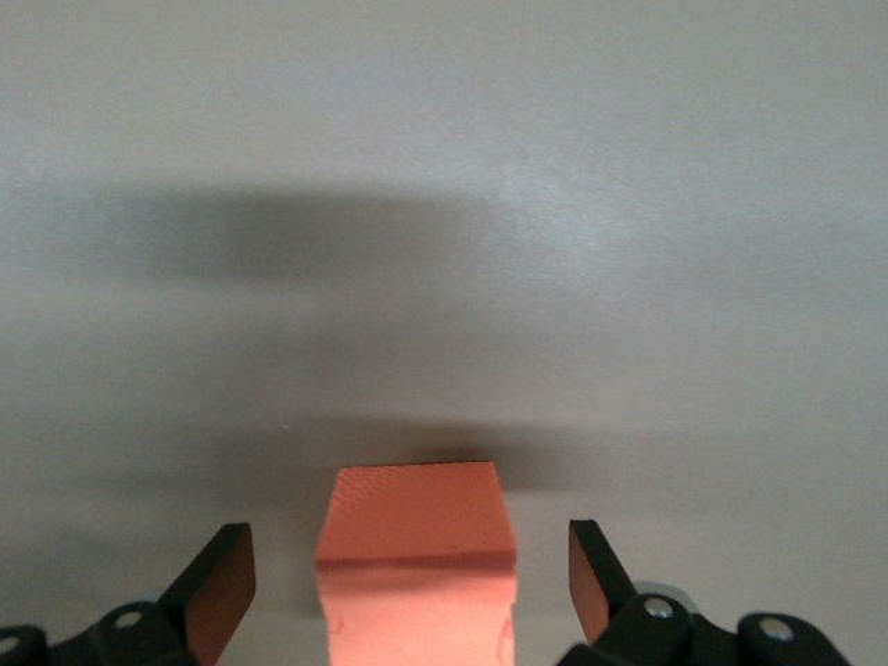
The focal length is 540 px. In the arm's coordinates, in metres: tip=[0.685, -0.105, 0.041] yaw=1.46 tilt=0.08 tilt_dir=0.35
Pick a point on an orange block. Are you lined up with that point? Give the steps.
Orange block: pixel (415, 557)
Where the gripper would land: (412, 530)
Gap right in the image ≈ 0.001 m
Gap up in the image ≈ -0.001 m
Image right, in the arm's axes = (cos(yaw), sin(yaw)) = (cos(1.46), sin(1.46)) = (0.111, 0.994)
Image up, in the arm's axes = (-sin(yaw), cos(yaw)) = (-0.994, 0.111)
Move = gap right · image right + gap up · image up = 0.001 · (0.111, 0.994) + (-0.001) · (-0.994, 0.111) = (0.001, 0.001) m
New position = tip + move = (0.685, -0.105) + (0.001, 0.001) = (0.686, -0.104) m
Distance to move = √(0.001² + 0.001²) = 0.001 m
Lined up (within 0.02 m)? 0.001 < 0.02, so yes
